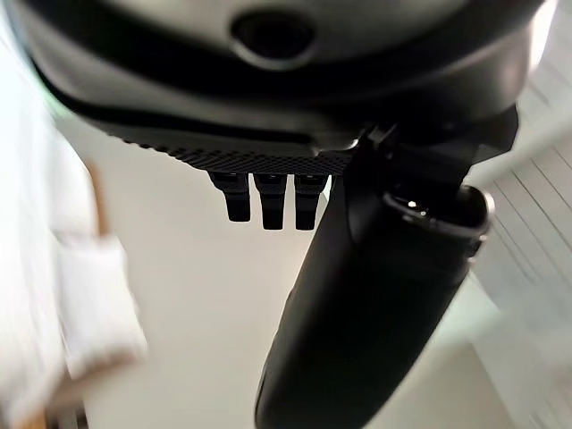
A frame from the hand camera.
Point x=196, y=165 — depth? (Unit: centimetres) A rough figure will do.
I'd say 10 cm.

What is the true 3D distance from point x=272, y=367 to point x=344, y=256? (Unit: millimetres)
It comes to 54 mm.

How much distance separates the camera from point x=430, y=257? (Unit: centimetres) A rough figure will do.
It's roughly 7 cm from the lens.

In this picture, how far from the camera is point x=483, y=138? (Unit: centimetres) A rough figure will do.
I'd say 7 cm.

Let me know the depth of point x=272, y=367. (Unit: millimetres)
Close to 96 mm.

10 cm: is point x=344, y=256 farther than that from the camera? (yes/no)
No.

